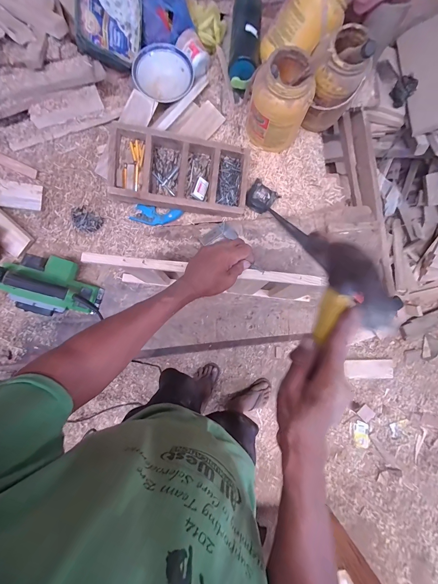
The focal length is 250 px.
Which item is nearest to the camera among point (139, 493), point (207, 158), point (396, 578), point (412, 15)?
point (139, 493)

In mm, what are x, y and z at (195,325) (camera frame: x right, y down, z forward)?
(-67, 97, 713)

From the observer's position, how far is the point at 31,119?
2.189 ft

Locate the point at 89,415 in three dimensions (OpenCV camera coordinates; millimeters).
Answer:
(-618, 591, 1184)

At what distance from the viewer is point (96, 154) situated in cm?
74.1

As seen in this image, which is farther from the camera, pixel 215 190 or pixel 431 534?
pixel 431 534

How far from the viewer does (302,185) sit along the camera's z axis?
2.596 feet

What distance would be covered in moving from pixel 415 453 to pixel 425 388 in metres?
0.372

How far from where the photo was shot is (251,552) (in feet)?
1.003

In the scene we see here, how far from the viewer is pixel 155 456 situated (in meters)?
0.333

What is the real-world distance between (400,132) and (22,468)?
148.5cm

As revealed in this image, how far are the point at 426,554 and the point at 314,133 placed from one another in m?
2.117

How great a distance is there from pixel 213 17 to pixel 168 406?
1070 millimetres

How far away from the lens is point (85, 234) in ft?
2.407

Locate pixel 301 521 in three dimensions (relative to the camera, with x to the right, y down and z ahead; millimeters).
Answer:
(93, 259, 280)

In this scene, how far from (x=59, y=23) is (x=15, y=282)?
696mm

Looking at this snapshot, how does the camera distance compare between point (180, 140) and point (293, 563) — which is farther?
point (180, 140)

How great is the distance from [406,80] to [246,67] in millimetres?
671

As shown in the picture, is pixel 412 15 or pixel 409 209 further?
pixel 409 209

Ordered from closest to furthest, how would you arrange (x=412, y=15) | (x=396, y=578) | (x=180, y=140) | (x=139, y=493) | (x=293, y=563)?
1. (x=139, y=493)
2. (x=293, y=563)
3. (x=180, y=140)
4. (x=412, y=15)
5. (x=396, y=578)

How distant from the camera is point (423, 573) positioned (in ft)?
4.281

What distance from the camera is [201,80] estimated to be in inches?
28.97

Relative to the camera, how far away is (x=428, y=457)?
1367 mm
